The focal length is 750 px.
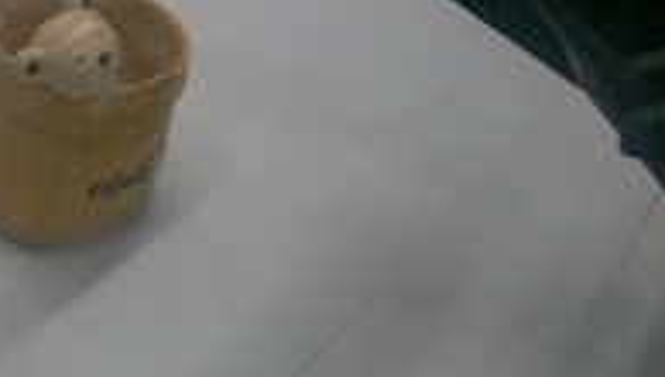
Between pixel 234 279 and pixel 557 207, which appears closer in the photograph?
pixel 234 279

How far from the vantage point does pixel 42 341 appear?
26.2 cm

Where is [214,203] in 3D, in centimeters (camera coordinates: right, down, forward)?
(-5.6, 0.8, 34.5)

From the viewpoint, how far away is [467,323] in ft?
1.167

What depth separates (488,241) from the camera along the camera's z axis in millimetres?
406

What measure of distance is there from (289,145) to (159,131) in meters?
0.117

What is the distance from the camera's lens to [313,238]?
35.6 centimetres

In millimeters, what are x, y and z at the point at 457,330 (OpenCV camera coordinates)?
(58, 67, 350)

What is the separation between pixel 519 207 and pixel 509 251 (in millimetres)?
42

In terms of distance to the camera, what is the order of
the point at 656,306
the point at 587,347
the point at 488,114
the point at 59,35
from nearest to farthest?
the point at 59,35 < the point at 587,347 < the point at 656,306 < the point at 488,114

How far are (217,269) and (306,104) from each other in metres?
0.141

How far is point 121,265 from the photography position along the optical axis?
0.301 metres

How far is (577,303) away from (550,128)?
0.154 metres

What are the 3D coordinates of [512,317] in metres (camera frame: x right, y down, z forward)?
(0.089, 0.064, 0.372)

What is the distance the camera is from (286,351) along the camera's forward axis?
30.3 centimetres

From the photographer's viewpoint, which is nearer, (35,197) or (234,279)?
(35,197)

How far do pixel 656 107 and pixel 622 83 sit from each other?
1.8 centimetres

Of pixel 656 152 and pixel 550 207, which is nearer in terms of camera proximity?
pixel 656 152

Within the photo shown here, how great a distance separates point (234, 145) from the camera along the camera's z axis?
38.1 centimetres

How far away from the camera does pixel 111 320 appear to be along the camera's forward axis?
280 mm

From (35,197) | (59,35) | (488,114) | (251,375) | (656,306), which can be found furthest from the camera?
(488,114)

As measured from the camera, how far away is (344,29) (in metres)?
0.501

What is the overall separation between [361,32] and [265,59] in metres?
0.090
